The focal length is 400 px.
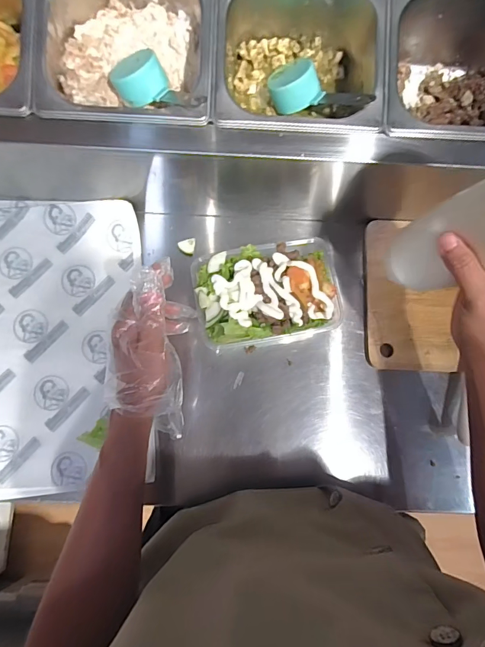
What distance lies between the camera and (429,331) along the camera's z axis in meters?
0.51

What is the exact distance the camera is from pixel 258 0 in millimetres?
425

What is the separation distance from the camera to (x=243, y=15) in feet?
1.42

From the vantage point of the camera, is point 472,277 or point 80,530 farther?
point 80,530

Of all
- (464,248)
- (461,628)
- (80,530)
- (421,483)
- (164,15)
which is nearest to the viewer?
(461,628)

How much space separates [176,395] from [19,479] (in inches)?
9.48

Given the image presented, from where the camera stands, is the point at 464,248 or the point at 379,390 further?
the point at 379,390

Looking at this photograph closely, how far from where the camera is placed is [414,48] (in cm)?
48.2

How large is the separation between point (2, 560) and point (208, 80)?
1.33m

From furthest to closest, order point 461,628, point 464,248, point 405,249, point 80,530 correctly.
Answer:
point 405,249 > point 80,530 > point 464,248 > point 461,628

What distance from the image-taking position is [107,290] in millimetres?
517

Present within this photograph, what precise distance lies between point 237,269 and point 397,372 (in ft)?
0.82

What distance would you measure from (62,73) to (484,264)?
44.7 centimetres

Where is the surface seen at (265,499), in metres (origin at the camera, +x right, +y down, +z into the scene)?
(0.024, 0.183, 0.407)

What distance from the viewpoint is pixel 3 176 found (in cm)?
52.5

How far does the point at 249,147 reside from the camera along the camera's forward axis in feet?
1.34

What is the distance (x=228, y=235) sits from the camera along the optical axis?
0.55 metres

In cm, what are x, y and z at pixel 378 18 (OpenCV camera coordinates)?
(13.8, -30.8, 40.6)

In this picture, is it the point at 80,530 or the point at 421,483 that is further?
the point at 421,483

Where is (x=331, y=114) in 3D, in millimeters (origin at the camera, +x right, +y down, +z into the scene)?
(106, -249, 476)

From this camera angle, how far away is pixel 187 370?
59.3cm

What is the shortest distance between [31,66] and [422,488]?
0.64m
